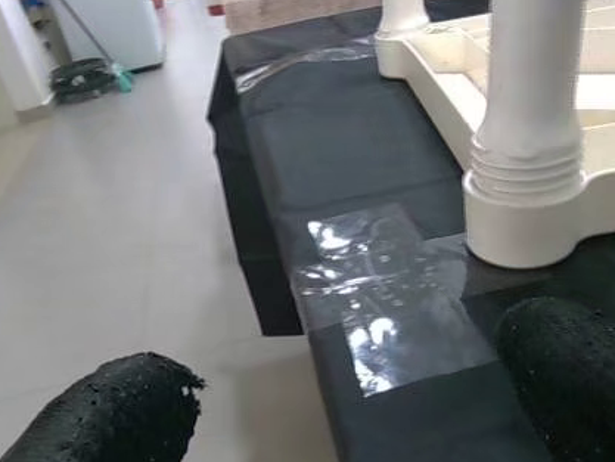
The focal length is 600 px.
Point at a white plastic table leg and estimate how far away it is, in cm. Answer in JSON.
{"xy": [403, 2], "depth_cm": 49.3}
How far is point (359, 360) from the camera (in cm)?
25.2
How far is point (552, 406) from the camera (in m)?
0.087
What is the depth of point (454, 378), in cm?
23.3
